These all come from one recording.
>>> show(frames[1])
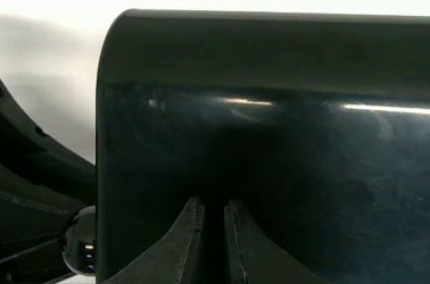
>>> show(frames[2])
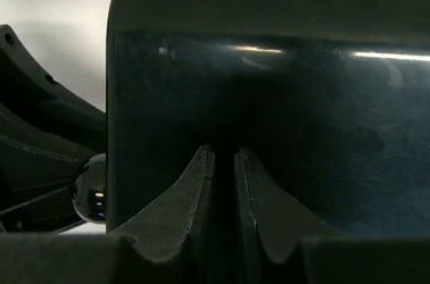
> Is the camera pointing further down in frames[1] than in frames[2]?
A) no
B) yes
A
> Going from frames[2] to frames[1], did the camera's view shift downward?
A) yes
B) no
B
